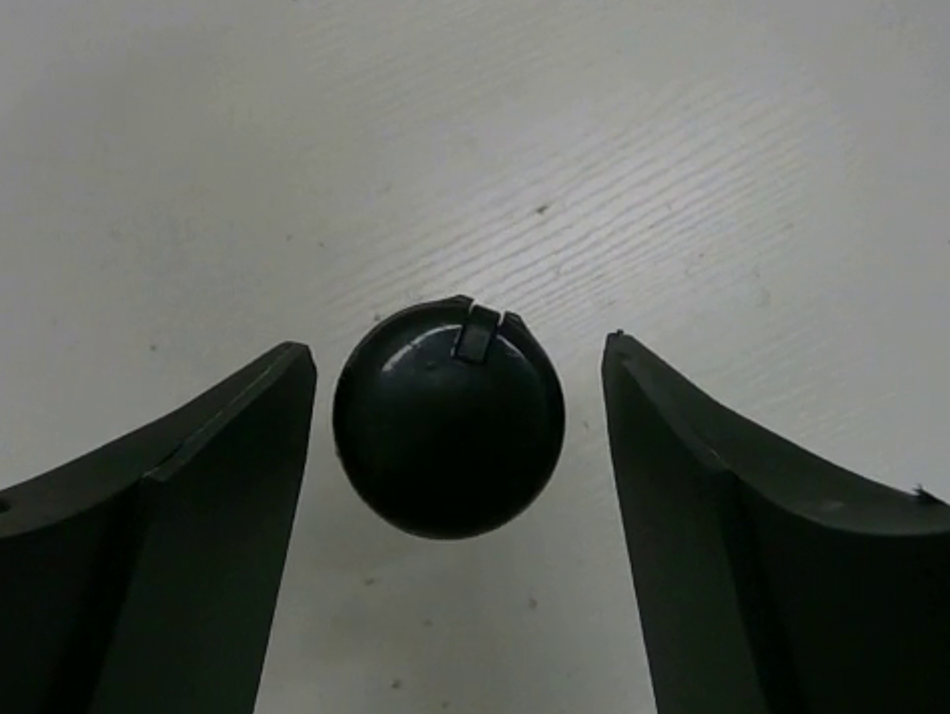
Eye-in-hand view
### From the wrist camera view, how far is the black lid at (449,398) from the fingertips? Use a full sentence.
The gap between the jaw tips and the black lid at (449,398) is about 1.4 cm.

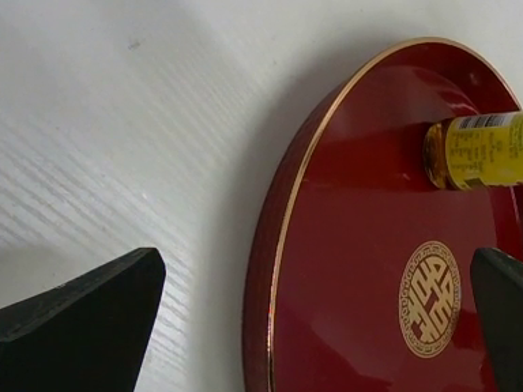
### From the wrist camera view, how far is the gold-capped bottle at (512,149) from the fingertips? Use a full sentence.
The gap between the jaw tips and the gold-capped bottle at (512,149) is about 17.3 cm.

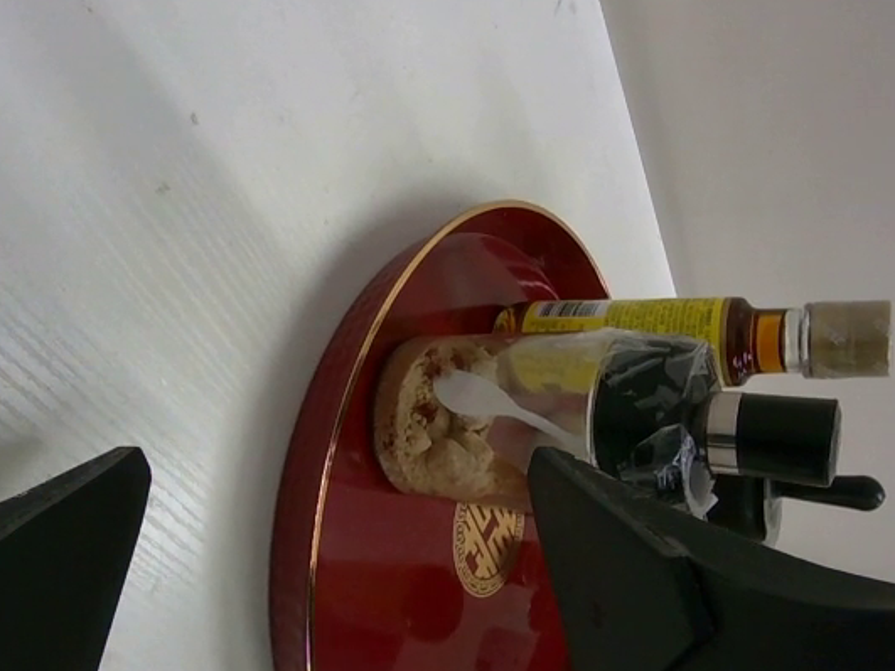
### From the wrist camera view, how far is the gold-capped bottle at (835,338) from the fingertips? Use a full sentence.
The gap between the jaw tips and the gold-capped bottle at (835,338) is about 20.0 cm.

